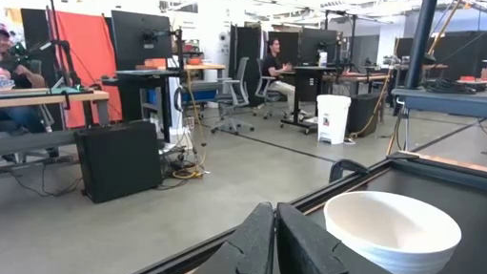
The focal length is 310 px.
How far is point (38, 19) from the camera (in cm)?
402.8
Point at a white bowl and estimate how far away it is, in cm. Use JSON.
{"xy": [395, 232], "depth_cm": 40.7}
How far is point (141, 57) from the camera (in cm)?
295.2
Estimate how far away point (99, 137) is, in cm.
230.7
